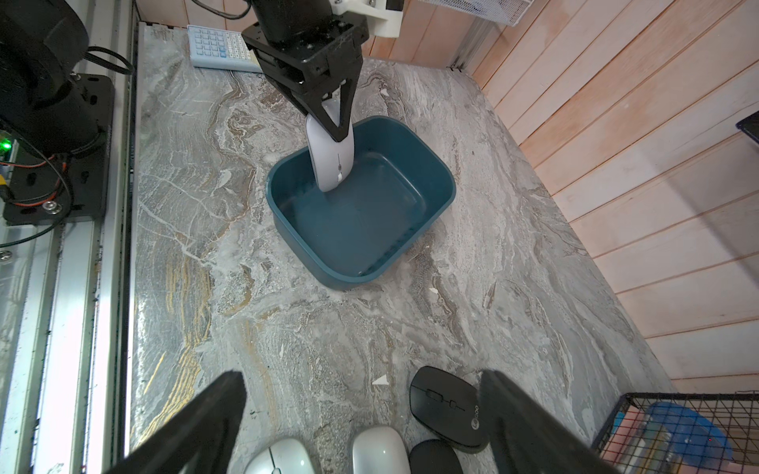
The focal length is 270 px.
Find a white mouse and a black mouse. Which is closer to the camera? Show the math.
White mouse: at (380, 456), depth ≈ 24.5 cm
Black mouse: at (444, 399), depth ≈ 27.7 cm
Comparison: 24.5 < 27.7
Closer: white mouse
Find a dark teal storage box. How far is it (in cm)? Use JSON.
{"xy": [352, 228], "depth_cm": 36.3}
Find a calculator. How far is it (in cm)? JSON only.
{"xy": [217, 46], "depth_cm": 42.4}
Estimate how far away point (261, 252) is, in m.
0.31
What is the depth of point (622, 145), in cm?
47.4
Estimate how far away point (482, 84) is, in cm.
68.9
